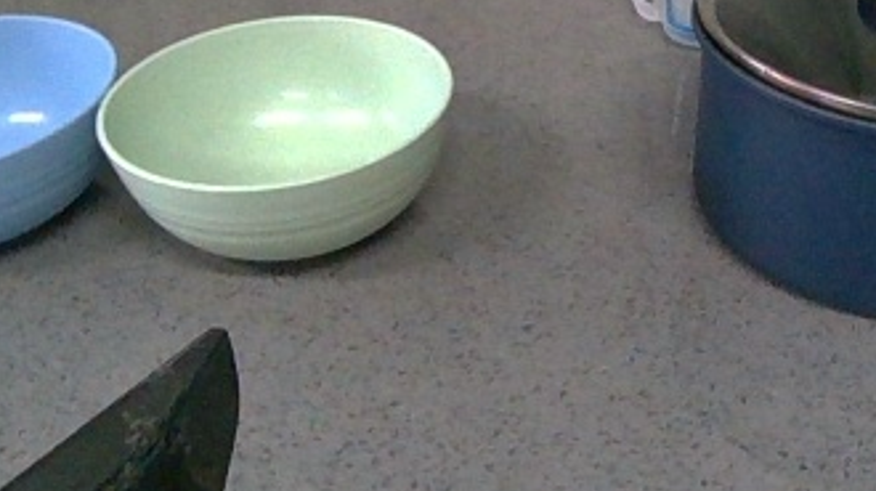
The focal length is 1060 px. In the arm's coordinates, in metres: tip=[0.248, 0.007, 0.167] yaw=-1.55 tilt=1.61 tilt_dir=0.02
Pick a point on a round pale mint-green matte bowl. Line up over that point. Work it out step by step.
Round pale mint-green matte bowl: pixel (277, 134)
Spot straight below the gripper: below the picture
Offset right in the picture ≈ -0.138 m
Offset up in the picture ≈ 0.330 m
Picture right, in the arm's axes = (cos(yaw), sin(yaw)) = (cos(-1.55), sin(-1.55)) = (0.021, -1.000)
Picture up, in the arm's axes = (-sin(yaw), cos(yaw)) = (1.000, 0.021)
Move = offset right × picture right + offset up × picture up = -0.138 × (0.021, -1.000) + 0.330 × (1.000, 0.021) = (0.327, 0.145) m
New position = tip + move = (0.248, 0.007) + (0.327, 0.145) = (0.575, 0.152) m
Length of the move = √(0.327² + 0.145²) = 0.358 m
Lined up already (within 0.02 m)? 0.358 ≥ 0.02, so no
